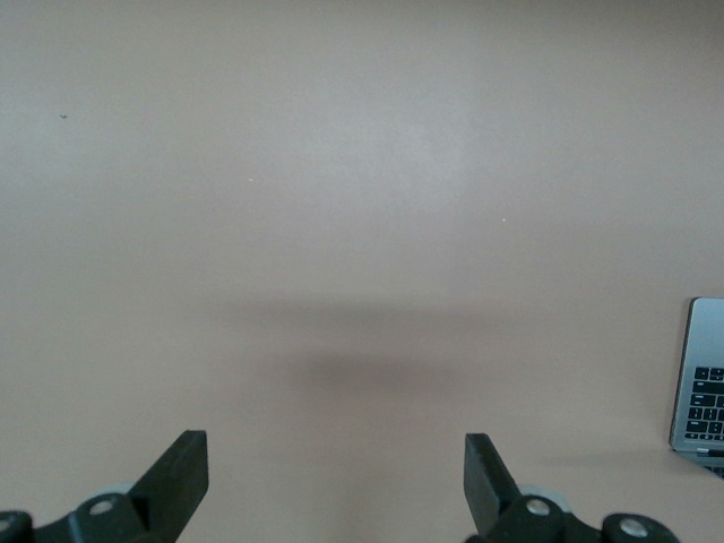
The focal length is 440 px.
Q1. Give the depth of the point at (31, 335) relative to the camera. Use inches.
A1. 23.9 in

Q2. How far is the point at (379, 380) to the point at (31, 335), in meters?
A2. 0.491 m

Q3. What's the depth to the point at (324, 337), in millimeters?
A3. 590 mm

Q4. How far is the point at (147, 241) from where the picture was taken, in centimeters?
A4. 58.3 cm

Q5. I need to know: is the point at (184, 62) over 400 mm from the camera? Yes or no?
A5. yes

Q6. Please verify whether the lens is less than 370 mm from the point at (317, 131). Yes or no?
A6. no

